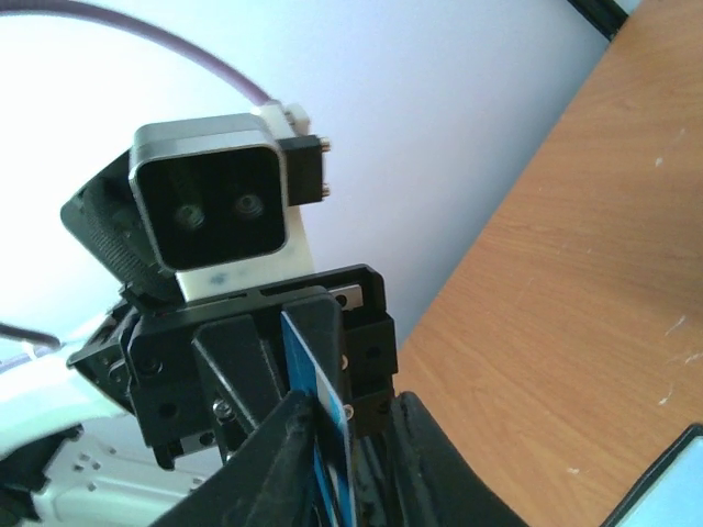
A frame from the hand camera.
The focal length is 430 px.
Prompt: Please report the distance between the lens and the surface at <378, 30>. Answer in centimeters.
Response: 62.8

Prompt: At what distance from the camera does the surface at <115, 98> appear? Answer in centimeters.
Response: 57.7

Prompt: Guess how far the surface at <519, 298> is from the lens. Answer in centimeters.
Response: 48.9

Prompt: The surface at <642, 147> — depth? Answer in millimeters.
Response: 450

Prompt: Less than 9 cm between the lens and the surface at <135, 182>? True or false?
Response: False.

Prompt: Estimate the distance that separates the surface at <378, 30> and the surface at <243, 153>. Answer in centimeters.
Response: 59.7

